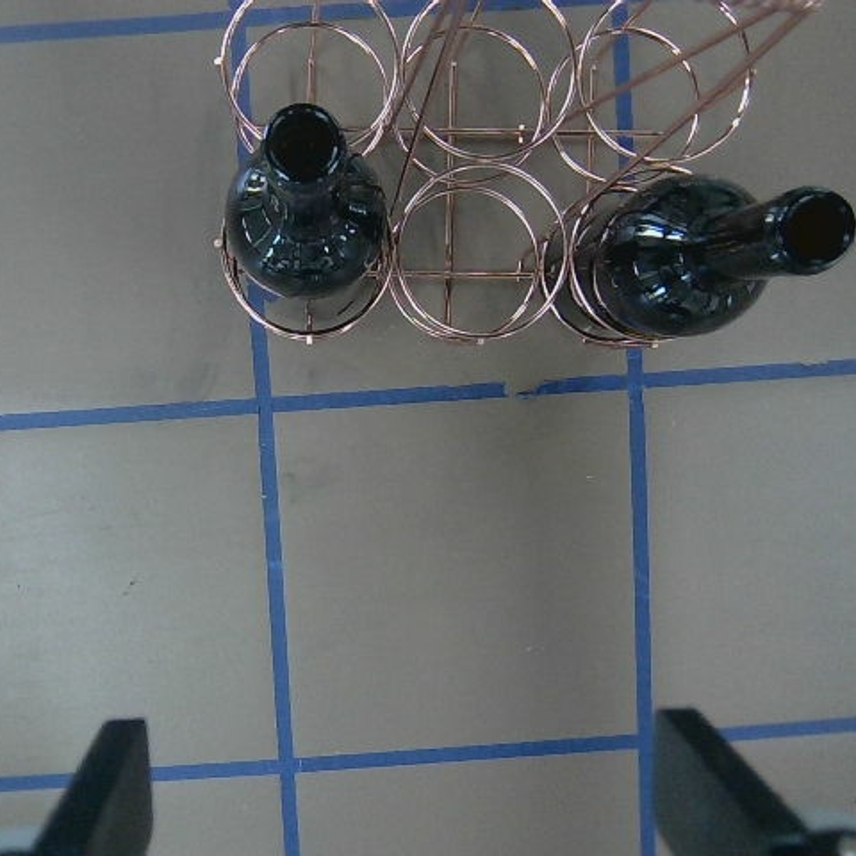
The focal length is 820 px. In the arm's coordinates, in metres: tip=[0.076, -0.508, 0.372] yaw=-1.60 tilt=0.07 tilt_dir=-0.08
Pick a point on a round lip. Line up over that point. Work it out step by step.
Round lip: pixel (312, 115)
Going straight down, the gripper lands at: (352, 506)
Error right in the image ≈ -0.017 m
Error up in the image ≈ 0.158 m
Image right, in the arm's axes = (cos(yaw), sin(yaw)) = (cos(-1.60), sin(-1.60)) = (-0.029, -1.000)
Image up, in the arm's axes = (-sin(yaw), cos(yaw)) = (1.000, -0.029)
Move = error right × image right + error up × image up = -0.017 × (-0.029, -1.000) + 0.158 × (1.000, -0.029) = (0.158, 0.012) m
New position = tip + move = (0.076, -0.508) + (0.158, 0.012) = (0.234, -0.496) m
Distance to move = √(0.158² + 0.012²) = 0.158 m
Lined up to begin with (within 0.02 m)? 0.158 ≥ 0.02, so no
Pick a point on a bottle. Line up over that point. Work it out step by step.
Bottle: pixel (304, 222)
Going straight down, the gripper lands at: (352, 506)
Error right in the image ≈ -0.022 m
Error up in the image ≈ 0.136 m
Image right, in the arm's axes = (cos(yaw), sin(yaw)) = (cos(-1.60), sin(-1.60)) = (-0.029, -1.000)
Image up, in the arm's axes = (-sin(yaw), cos(yaw)) = (1.000, -0.029)
Move = error right × image right + error up × image up = -0.022 × (-0.029, -1.000) + 0.136 × (1.000, -0.029) = (0.137, 0.018) m
New position = tip + move = (0.076, -0.508) + (0.137, 0.018) = (0.213, -0.490) m
Distance to move = √(0.137² + 0.018²) = 0.138 m
Lined up to begin with (within 0.02 m)? 0.138 ≥ 0.02, so no
